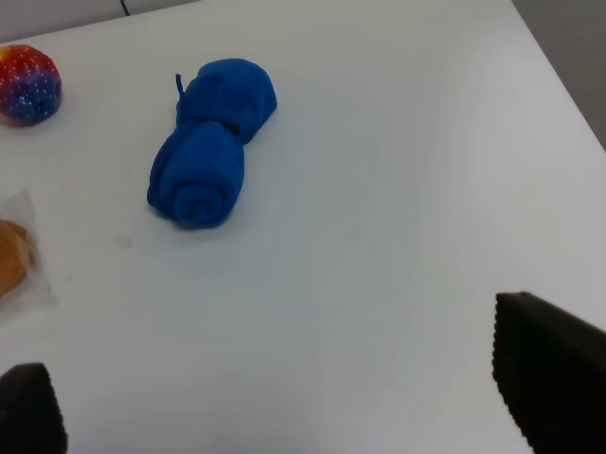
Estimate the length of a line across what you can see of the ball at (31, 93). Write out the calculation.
Physical span ≈ 6.9 cm
Edges: (31, 46), (31, 122)
Span in pixels = 122 - 46 = 76 px
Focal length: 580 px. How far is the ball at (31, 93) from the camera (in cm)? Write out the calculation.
Distance from the camera = focal length * physical span / span in pixels = 580 * 6.9 / 76 = 52.7 cm
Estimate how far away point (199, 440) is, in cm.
36.2
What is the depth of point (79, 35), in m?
0.653
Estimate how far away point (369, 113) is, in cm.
55.1
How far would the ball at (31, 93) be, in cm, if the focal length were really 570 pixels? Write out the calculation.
Distance from the camera = focal length * physical span / span in pixels = 570 * 6.9 / 76 = 51.8 cm
